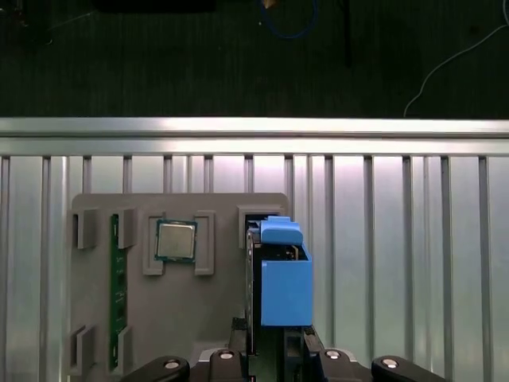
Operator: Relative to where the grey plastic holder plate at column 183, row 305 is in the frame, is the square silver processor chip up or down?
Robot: Up.
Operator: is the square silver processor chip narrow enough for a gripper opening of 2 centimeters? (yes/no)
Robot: No.
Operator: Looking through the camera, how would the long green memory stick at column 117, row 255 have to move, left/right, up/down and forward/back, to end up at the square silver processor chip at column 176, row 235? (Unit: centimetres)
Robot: Right: 5.1 centimeters, up: 1.7 centimeters, forward: 0.7 centimeters.
